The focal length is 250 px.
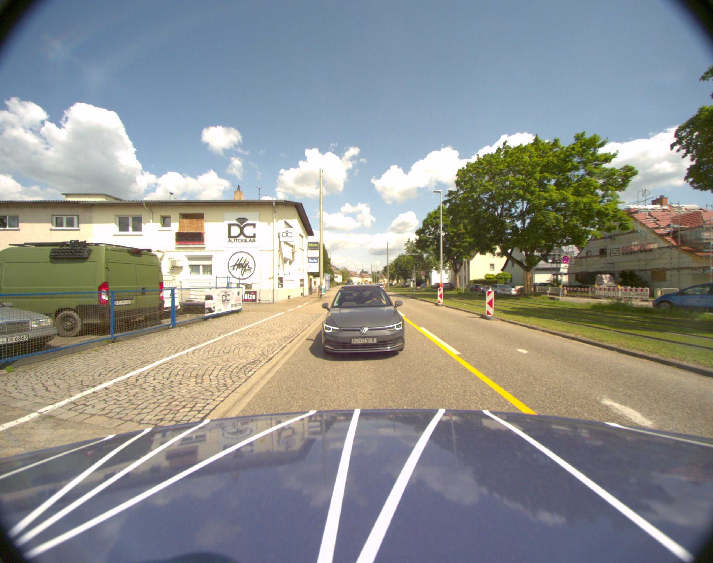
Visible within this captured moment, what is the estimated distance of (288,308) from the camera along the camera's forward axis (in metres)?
15.9

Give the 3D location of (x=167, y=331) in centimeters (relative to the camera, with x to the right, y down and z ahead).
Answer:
(-618, 153, 811)

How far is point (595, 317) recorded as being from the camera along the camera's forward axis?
37.5 ft

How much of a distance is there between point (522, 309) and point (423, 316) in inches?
301

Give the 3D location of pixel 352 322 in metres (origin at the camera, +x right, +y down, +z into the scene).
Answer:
(-0.11, 0.79, 5.12)

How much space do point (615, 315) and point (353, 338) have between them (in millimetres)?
14605

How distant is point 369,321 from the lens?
5126 mm

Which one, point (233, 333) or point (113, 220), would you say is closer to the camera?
point (233, 333)

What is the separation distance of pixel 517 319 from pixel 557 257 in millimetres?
33836

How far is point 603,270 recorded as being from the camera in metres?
29.9

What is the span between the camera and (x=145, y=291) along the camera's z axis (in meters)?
7.96

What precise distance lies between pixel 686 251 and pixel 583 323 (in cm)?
2430

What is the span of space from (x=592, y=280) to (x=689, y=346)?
28820 mm

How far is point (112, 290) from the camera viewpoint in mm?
6965

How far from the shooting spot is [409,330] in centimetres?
834

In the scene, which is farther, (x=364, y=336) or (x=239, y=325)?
(x=239, y=325)

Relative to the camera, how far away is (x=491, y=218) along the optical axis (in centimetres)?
2216

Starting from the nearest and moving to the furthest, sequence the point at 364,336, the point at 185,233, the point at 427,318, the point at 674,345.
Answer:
1. the point at 364,336
2. the point at 674,345
3. the point at 427,318
4. the point at 185,233

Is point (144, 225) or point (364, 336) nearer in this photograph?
point (364, 336)

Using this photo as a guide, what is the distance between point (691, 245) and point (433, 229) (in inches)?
1013

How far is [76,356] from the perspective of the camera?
5494 mm

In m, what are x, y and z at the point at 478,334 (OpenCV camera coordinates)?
(3.85, 1.60, 8.02)

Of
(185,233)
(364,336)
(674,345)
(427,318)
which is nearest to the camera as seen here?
(364,336)
